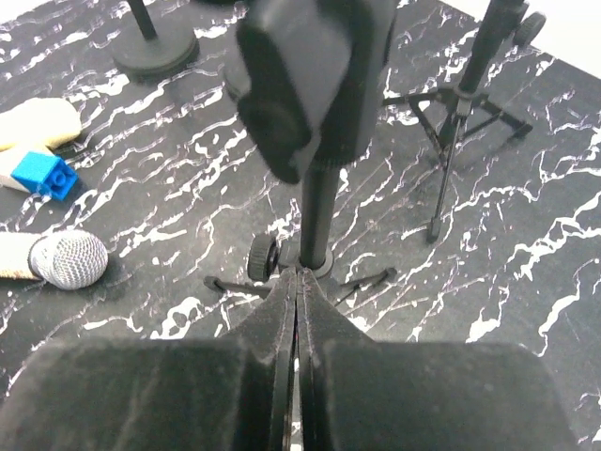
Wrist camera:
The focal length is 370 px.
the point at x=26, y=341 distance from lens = 12.2 in
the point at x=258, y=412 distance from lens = 1.9 in
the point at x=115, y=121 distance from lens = 16.7 in
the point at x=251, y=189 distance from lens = 14.7 in
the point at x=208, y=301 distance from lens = 12.6 in
